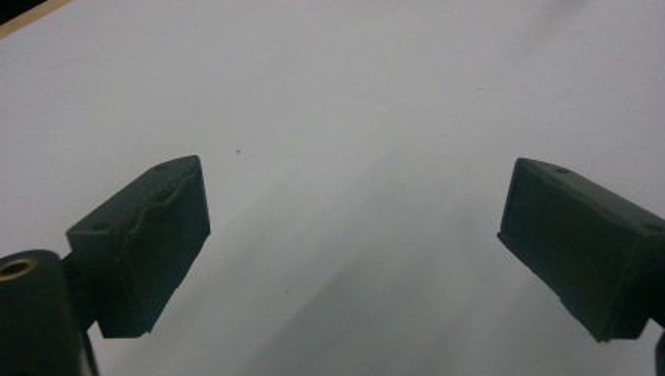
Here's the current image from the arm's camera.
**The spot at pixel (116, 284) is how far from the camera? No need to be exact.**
Around 6 cm

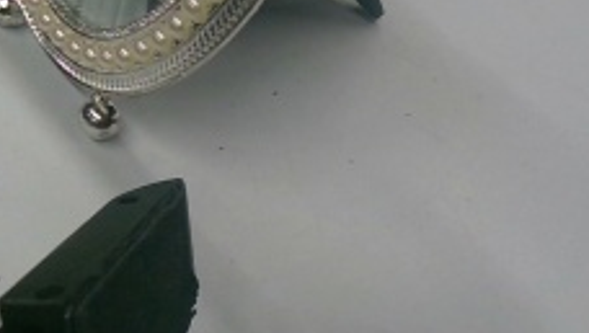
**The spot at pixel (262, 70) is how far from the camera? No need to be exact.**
Around 21 cm

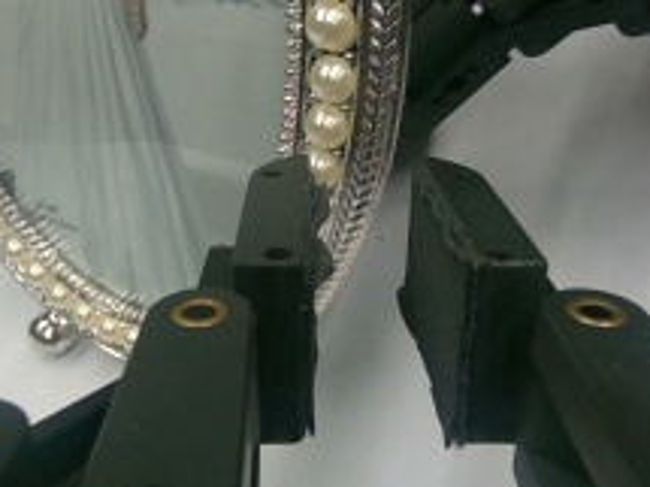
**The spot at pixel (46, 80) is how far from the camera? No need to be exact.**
Around 14 cm

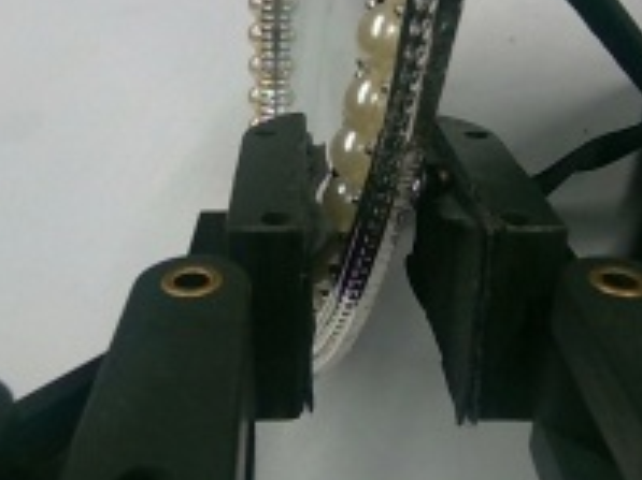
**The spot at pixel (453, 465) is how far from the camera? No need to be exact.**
Around 15 cm

